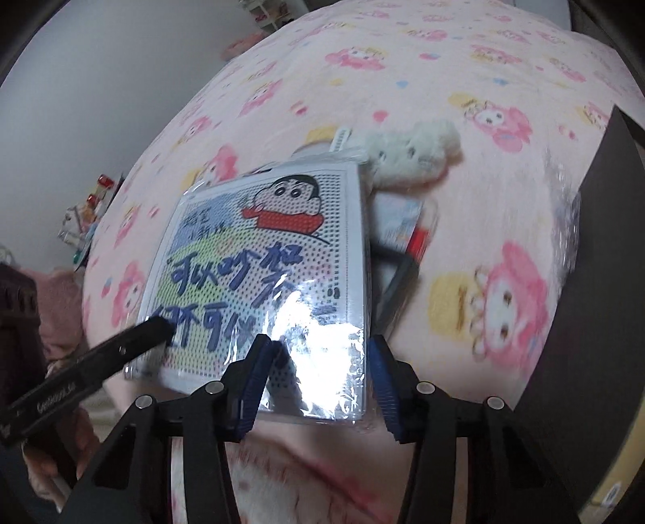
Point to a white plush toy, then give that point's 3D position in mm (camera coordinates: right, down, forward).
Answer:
[410,157], at (70, -89, 164)

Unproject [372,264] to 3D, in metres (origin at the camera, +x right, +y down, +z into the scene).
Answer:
(0.034, -0.007, 0.156)

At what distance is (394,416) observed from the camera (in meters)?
0.072

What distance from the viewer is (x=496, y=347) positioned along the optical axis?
0.125 metres

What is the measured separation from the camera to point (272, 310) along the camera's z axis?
0.136m

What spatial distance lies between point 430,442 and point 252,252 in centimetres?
13.8

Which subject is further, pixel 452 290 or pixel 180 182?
pixel 180 182

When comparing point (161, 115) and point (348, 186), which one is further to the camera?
point (161, 115)

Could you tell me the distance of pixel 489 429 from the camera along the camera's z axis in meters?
0.053

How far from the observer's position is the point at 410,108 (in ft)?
0.692

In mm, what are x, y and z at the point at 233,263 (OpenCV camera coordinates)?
(-55, -8, 154)

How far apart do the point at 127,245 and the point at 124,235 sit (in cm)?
4.1

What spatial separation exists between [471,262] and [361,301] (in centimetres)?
8.9

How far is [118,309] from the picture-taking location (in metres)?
0.249

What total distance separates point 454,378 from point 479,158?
0.591 feet

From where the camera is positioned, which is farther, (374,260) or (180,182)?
(180,182)

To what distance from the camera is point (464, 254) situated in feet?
0.495

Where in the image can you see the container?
(584,282)

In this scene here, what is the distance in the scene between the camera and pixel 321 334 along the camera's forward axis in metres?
0.123
